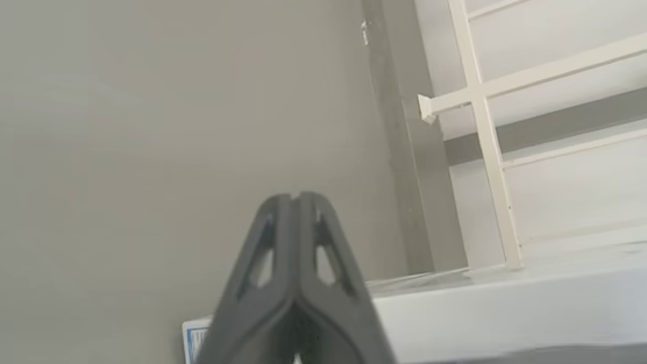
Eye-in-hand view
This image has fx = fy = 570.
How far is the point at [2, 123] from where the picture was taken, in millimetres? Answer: ~545 mm
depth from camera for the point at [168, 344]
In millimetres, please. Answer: ~680 mm
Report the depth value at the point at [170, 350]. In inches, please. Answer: ~26.6 in
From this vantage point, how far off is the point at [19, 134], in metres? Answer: ~0.560 m
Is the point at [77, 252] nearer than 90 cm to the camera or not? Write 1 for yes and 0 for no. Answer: 1
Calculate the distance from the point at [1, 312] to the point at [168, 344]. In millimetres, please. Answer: ~202 mm
